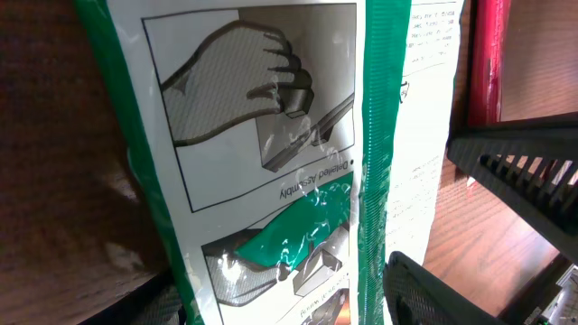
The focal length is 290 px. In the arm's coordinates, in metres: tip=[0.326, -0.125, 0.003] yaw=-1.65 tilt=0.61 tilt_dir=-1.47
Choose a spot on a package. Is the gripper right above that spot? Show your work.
Package: pixel (254, 82)
Where the gripper would land: (288, 266)
Gap right in the picture: about -0.009 m
Gap up in the picture: about 0.058 m
Picture right, in the arm's axes = (cos(yaw), sin(yaw)) = (cos(-1.65), sin(-1.65)) = (-0.079, -0.997)
Picture up, in the arm's axes = (-sin(yaw), cos(yaw)) = (0.997, -0.079)
Move = gap right * picture right + gap up * picture up = -0.009 * (-0.079, -0.997) + 0.058 * (0.997, -0.079) = (0.059, 0.004) m
New position = tip + move = (0.326, -0.125) + (0.059, 0.004) = (0.385, -0.121) m
Distance to move = sqrt(0.059^2 + 0.004^2) = 0.059 m
Lined up (within 0.02 m)? 0.059 >= 0.02, so no
